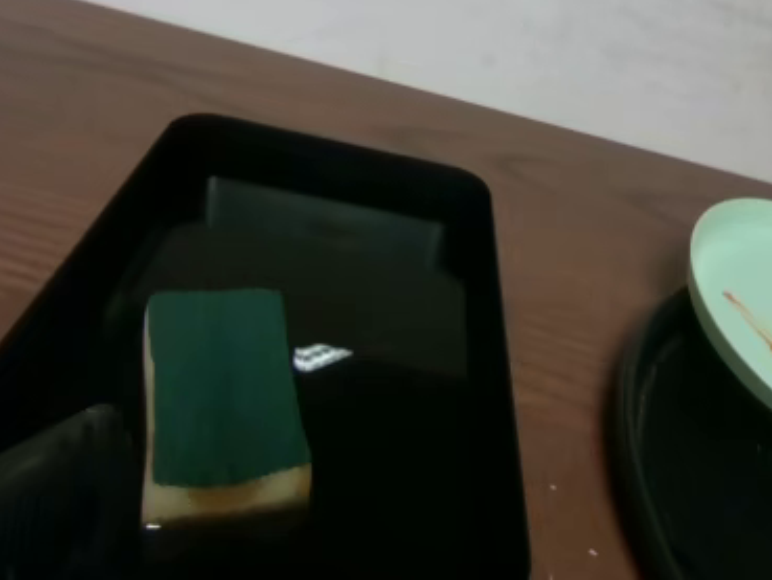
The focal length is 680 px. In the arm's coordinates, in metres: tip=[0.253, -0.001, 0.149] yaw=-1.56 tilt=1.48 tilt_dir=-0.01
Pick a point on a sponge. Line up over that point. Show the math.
Sponge: at (226, 453)
Where the gripper would land: below the picture
Gap right in the picture ≈ -0.049 m
Gap up in the picture ≈ 0.103 m
Picture right, in the arm's axes = (cos(yaw), sin(yaw)) = (cos(-1.56), sin(-1.56)) = (0.011, -1.000)
Picture up, in the arm's axes = (-sin(yaw), cos(yaw)) = (1.000, 0.011)
Move = gap right × picture right + gap up × picture up = -0.049 × (0.011, -1.000) + 0.103 × (1.000, 0.011) = (0.102, 0.050) m
Target = tip + move = (0.253, -0.001) + (0.102, 0.050) = (0.355, 0.049) m
Length of the move = √(0.102² + 0.050²) = 0.114 m
Lined up before the move (within 0.02 m)? 0.114 ≥ 0.02, so no
